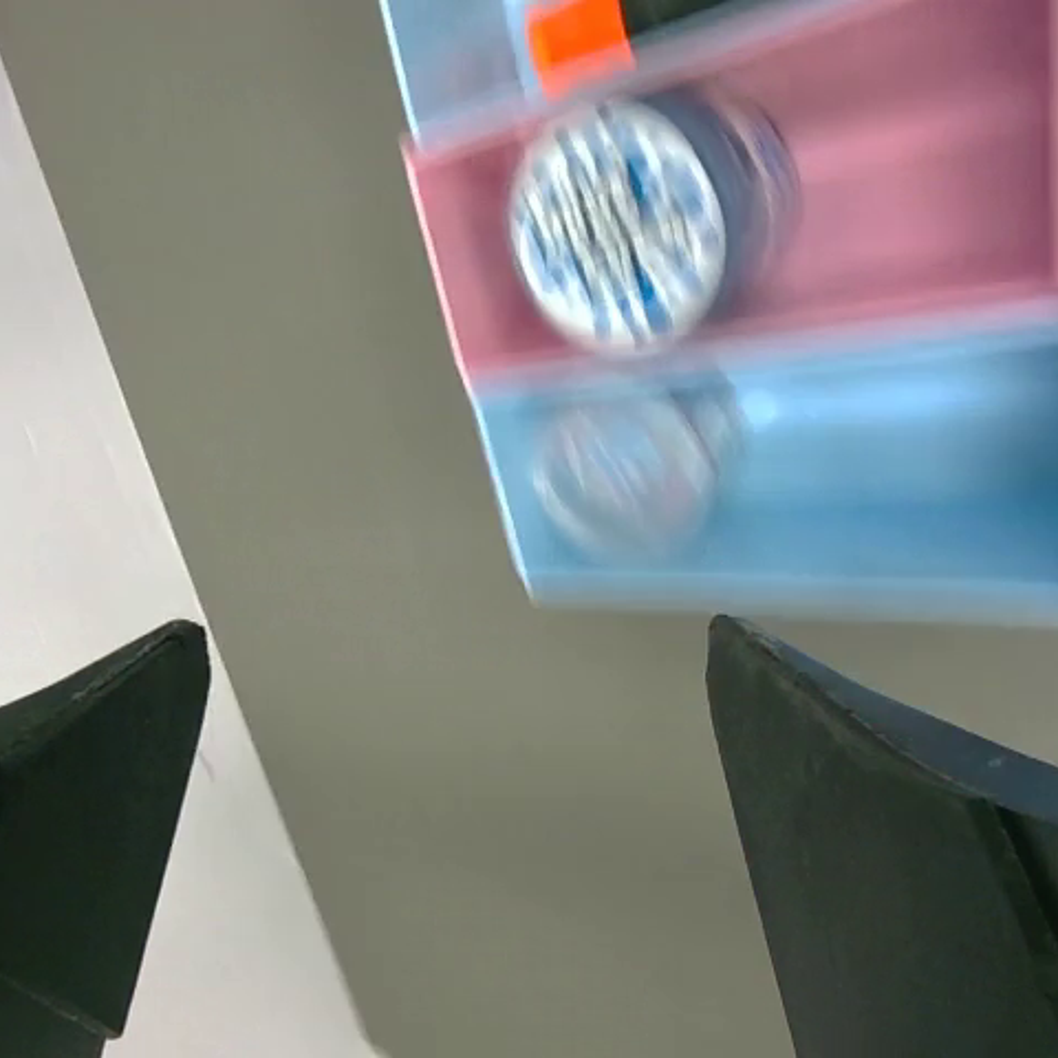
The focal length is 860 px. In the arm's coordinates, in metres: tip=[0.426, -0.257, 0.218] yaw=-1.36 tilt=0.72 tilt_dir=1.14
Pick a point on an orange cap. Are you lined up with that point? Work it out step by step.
Orange cap: at (576, 34)
Spot straight below the gripper: (790, 375)
Error right in the picture ≈ -0.075 m
Error up in the picture ≈ 0.102 m
Picture right, in the arm's axes = (cos(yaw), sin(yaw)) = (cos(-1.36), sin(-1.36)) = (0.209, -0.978)
Picture up, in the arm's axes = (-sin(yaw), cos(yaw)) = (0.978, 0.209)
Move = error right × picture right + error up × picture up = -0.075 × (0.209, -0.978) + 0.102 × (0.978, 0.209) = (0.084, 0.095) m
Target = tip + move = (0.426, -0.257) + (0.084, 0.095) = (0.510, -0.162) m
Distance to move = √(0.084² + 0.095²) = 0.127 m
Lined up (within 0.02 m)? 0.127 ≥ 0.02, so no
